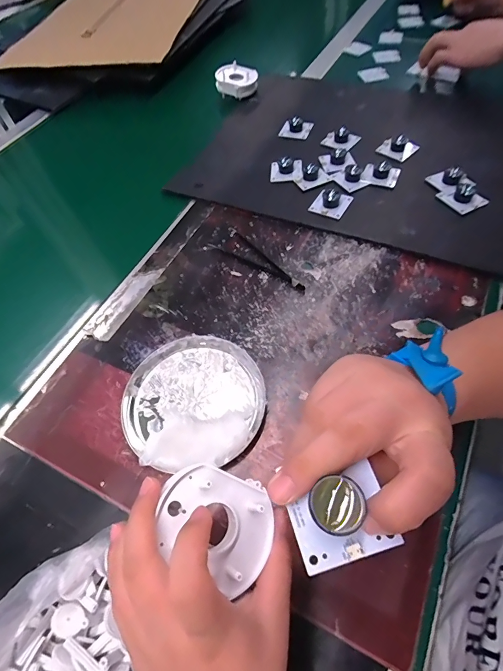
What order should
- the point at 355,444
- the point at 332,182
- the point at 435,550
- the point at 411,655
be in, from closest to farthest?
the point at 355,444 → the point at 411,655 → the point at 435,550 → the point at 332,182

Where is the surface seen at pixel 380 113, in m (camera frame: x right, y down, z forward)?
(0.210, -0.360, 0.581)

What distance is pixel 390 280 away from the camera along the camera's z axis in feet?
1.28

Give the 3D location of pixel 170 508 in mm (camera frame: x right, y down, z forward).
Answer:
(-45, 96, 199)

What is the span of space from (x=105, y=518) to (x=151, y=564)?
0.14 metres

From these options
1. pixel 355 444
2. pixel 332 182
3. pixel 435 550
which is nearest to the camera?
pixel 355 444

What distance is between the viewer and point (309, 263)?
412mm

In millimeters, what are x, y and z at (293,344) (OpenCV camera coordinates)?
(42, 10, 361)

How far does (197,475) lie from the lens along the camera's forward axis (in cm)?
21.0

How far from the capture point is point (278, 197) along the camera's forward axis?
474 mm

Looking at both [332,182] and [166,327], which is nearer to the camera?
[166,327]

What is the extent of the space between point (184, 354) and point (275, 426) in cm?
11.8

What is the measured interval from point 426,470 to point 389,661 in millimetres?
183

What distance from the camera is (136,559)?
6.83 inches

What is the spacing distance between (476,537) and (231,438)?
0.31 m

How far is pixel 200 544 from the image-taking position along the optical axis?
0.17m

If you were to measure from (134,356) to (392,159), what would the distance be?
43.3 centimetres

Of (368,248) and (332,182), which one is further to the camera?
(332,182)

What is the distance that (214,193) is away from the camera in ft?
1.59

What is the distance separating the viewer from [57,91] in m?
0.69

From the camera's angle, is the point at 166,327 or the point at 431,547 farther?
the point at 166,327

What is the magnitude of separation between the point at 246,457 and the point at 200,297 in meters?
0.18

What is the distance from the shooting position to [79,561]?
24.4 cm
